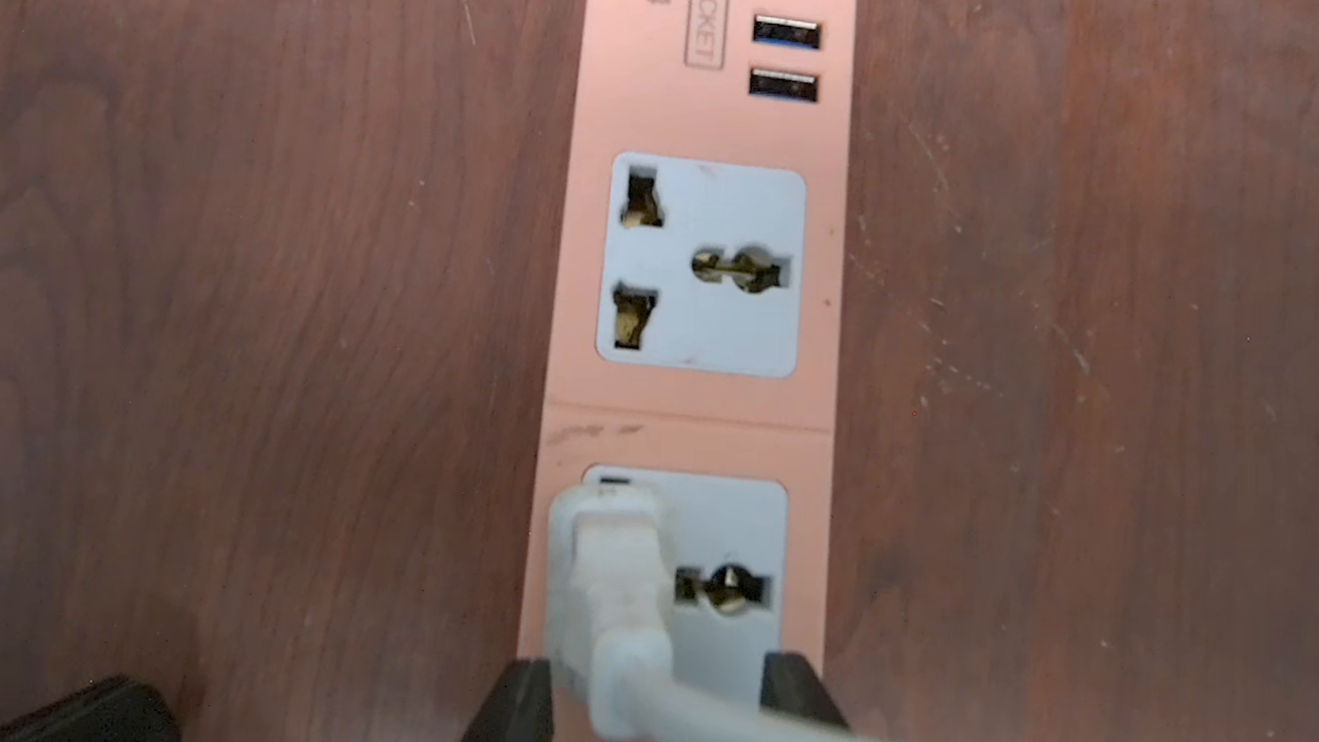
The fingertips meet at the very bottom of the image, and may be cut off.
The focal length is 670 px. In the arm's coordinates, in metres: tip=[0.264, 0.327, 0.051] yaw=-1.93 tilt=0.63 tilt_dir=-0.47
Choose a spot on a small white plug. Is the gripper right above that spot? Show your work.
Small white plug: pixel (596, 629)
Going straight down, the gripper lands at: (671, 703)
Offset right in the picture ≈ -0.011 m
Offset up in the picture ≈ 0.012 m
Picture right, in the arm's axes = (cos(yaw), sin(yaw)) = (cos(-1.93), sin(-1.93)) = (-0.352, -0.936)
Picture up, in the arm's axes = (-sin(yaw), cos(yaw)) = (0.936, -0.352)
Move = offset right × picture right + offset up × picture up = -0.011 × (-0.352, -0.936) + 0.012 × (0.936, -0.352) = (0.015, 0.006) m
New position = tip + move = (0.264, 0.327) + (0.015, 0.006) = (0.279, 0.333) m
Distance to move = √(0.015² + 0.006²) = 0.016 m
Lined up (within 0.02 m)? 0.016 < 0.02, so yes
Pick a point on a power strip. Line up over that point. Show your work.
Power strip: pixel (703, 223)
Going straight down, the gripper lands at: (671, 703)
Offset right in the picture ≈ 0.008 m
Offset up in the picture ≈ 0.075 m
Picture right, in the arm's axes = (cos(yaw), sin(yaw)) = (cos(-1.93), sin(-1.93)) = (-0.352, -0.936)
Picture up, in the arm's axes = (-sin(yaw), cos(yaw)) = (0.936, -0.352)
Move = offset right × picture right + offset up × picture up = 0.008 × (-0.352, -0.936) + 0.075 × (0.936, -0.352) = (0.067, -0.034) m
New position = tip + move = (0.264, 0.327) + (0.067, -0.034) = (0.331, 0.293) m
Distance to move = √(0.067² + (-0.034)²) = 0.075 m
Lined up already (within 0.02 m)? 0.075 ≥ 0.02, so no
